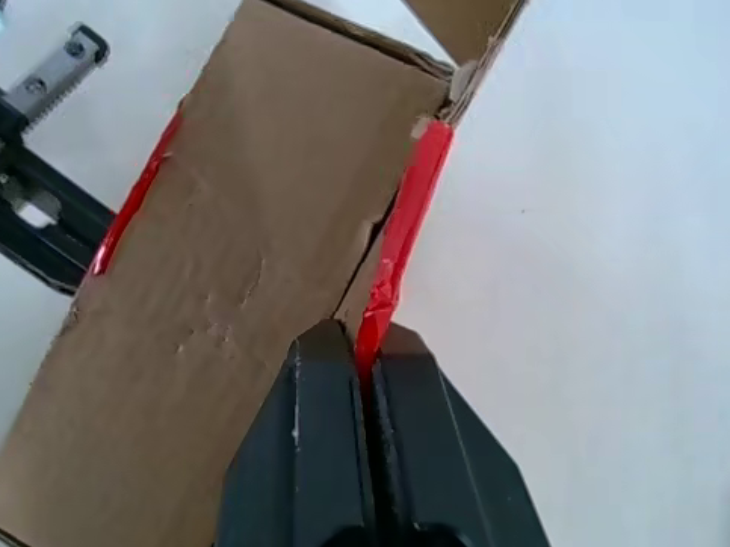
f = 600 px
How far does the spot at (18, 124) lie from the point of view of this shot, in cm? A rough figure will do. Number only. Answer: 17
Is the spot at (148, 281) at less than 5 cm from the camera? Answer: no
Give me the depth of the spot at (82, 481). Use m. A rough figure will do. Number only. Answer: 0.12
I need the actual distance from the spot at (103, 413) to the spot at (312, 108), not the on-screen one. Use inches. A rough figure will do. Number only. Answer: 3
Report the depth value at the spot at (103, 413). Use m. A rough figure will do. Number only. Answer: 0.13
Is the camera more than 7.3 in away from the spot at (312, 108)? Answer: no
